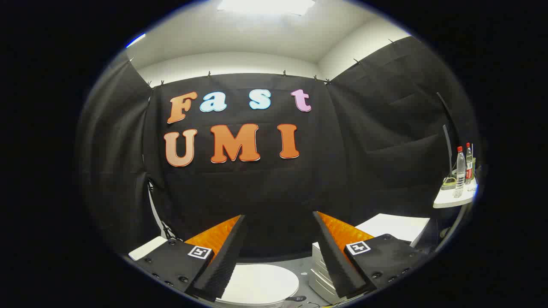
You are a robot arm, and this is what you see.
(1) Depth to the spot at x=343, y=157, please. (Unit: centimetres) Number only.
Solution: 129.7
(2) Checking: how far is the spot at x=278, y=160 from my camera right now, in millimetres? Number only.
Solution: 1189
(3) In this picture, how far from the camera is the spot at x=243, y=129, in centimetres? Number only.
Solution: 115.6
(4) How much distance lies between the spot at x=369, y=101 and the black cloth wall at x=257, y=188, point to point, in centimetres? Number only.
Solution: 137.6
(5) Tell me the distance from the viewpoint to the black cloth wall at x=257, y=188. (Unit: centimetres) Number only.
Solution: 112.8
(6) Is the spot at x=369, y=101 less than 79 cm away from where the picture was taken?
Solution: No.
